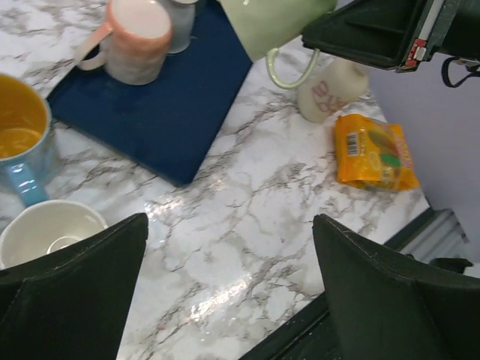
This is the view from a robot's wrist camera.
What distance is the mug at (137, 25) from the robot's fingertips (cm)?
About 32.8 cm.
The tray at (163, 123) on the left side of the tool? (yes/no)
Yes.
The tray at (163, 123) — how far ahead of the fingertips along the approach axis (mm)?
About 271 mm.
